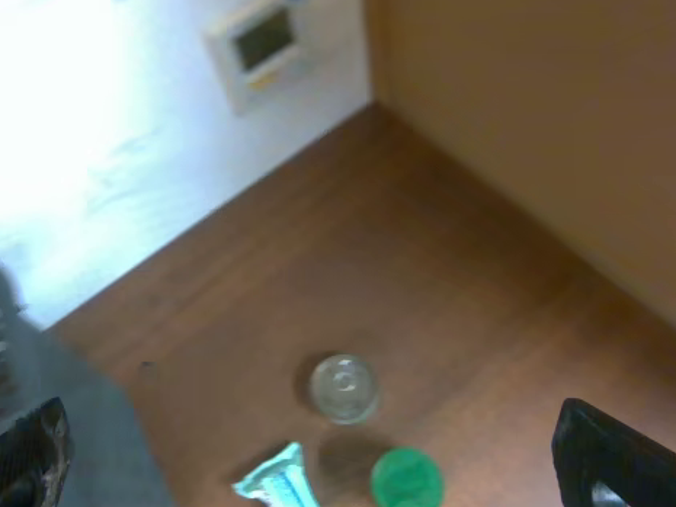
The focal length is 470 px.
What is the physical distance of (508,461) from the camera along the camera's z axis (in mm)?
515

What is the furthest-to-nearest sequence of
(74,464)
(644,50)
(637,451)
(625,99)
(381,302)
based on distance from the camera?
(381,302)
(625,99)
(644,50)
(74,464)
(637,451)

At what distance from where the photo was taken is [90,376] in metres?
0.478

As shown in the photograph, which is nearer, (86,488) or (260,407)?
(86,488)

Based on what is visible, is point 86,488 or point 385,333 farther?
point 385,333

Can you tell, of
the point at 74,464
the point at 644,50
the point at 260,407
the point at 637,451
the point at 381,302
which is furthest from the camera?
the point at 381,302

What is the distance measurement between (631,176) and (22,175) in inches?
24.80

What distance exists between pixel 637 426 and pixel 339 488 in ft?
1.075

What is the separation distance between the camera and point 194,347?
0.613 meters

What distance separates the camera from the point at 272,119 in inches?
26.14

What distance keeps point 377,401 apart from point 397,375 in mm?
40

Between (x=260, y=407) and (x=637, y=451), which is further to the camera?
(x=260, y=407)

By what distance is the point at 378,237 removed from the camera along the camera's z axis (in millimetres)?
663

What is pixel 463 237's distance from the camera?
64.9cm

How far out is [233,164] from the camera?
2.208ft

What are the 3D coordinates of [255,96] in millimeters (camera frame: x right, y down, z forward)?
(-108, -204, 607)

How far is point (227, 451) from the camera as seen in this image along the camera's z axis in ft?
1.799

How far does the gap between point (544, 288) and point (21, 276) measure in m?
0.653

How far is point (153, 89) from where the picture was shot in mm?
510

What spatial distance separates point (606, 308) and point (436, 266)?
20.6 cm

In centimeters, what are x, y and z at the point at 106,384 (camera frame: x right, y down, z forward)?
(-26.1, 14.8, 51.9)

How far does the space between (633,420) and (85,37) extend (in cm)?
68.1

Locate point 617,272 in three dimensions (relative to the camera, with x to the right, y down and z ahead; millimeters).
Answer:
(337, 23, 584)
